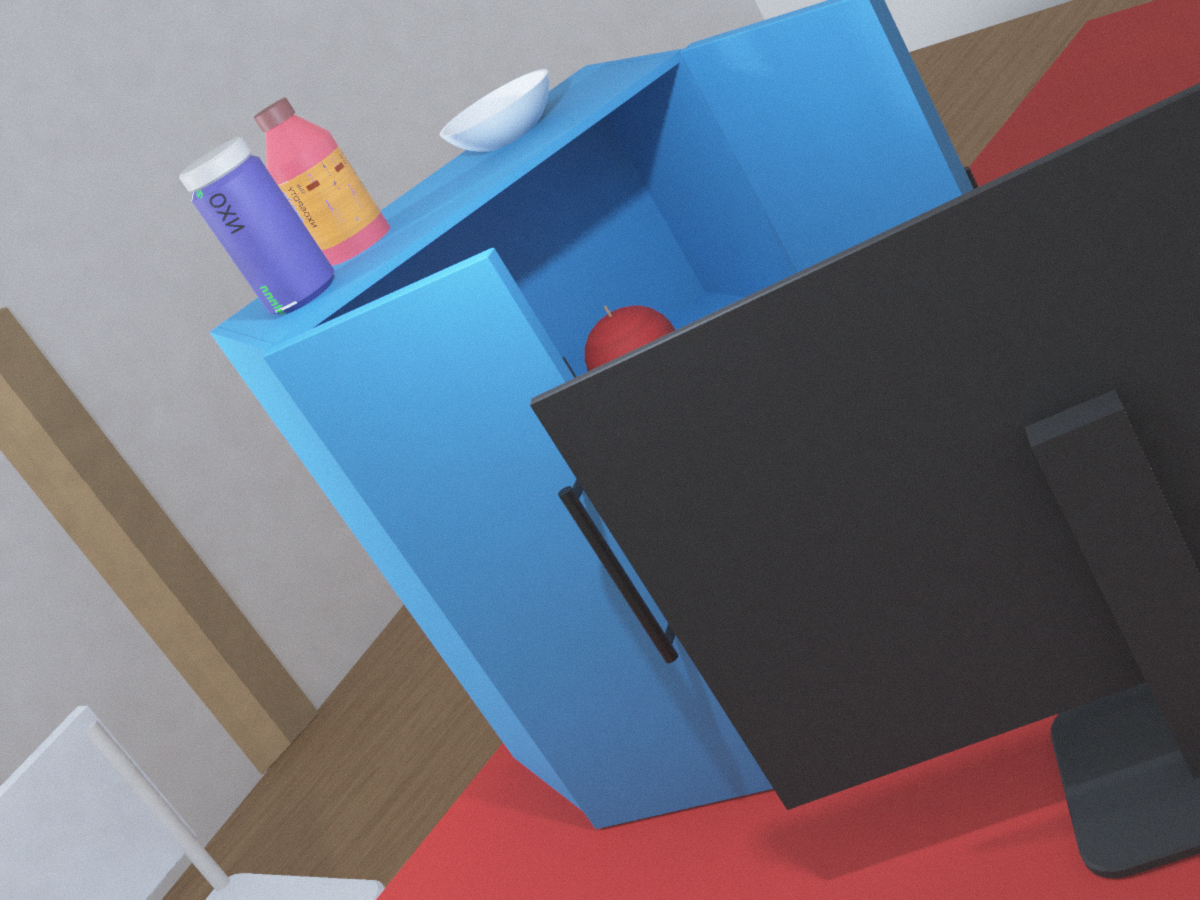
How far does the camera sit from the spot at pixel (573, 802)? 1353 mm.
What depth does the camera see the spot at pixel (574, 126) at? 1222 mm.
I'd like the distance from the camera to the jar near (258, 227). 1158 mm.
